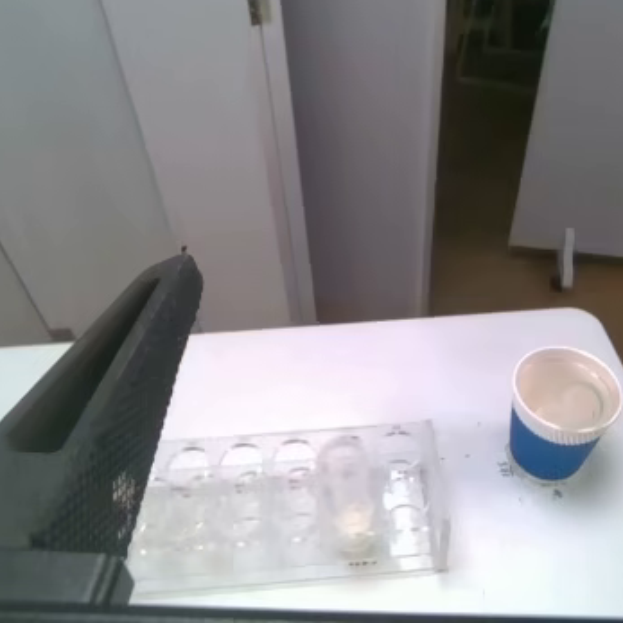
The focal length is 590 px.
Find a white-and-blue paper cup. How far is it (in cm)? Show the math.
Location: (566, 388)
Edges: (562, 477), (570, 348)
Size in pixels = √((570 − 562)² + (477 − 348)²) = 129 px
Actual size ≈ 9.8 cm
Depth = focal length × actual size / size in pixels = 590 × 9.8 / 129 = 44.8 cm
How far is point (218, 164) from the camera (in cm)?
103.4
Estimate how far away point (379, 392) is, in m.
0.526
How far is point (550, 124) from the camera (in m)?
1.425
